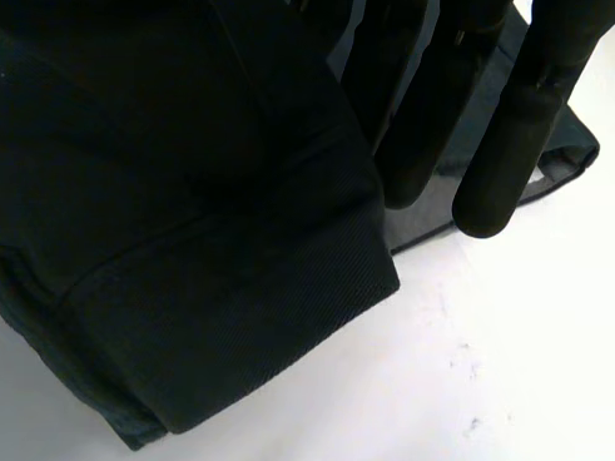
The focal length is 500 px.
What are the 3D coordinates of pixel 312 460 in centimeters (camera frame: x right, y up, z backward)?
(0.2, -8.0, -17.2)

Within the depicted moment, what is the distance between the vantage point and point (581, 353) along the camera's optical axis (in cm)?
27.7

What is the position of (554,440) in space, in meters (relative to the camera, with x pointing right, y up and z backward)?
(0.123, -0.104, -0.240)

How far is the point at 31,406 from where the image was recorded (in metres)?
0.136

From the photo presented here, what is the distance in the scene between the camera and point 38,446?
13.4 centimetres

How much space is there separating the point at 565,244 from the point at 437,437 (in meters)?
0.170

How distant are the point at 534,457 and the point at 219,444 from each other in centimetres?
15.7

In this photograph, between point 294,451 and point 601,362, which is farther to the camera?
point 601,362

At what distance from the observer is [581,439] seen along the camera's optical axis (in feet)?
0.824

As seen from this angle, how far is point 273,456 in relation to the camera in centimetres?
16.6

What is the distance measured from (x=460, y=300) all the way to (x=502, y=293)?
0.113 ft

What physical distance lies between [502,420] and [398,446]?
0.065m

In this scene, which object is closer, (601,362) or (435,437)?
(435,437)

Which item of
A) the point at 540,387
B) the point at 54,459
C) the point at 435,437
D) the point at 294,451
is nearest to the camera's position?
the point at 54,459

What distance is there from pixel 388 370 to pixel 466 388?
1.78 inches

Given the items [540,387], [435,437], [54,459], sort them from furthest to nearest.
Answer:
[540,387] → [435,437] → [54,459]

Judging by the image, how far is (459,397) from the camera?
0.217m

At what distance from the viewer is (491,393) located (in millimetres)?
229

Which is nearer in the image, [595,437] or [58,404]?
[58,404]

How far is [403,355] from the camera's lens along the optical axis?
8.23 inches

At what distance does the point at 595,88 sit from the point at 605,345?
0.254 metres

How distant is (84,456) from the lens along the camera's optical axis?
0.454 ft

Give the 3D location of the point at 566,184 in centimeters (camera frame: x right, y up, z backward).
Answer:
(18.1, 3.2, -33.5)
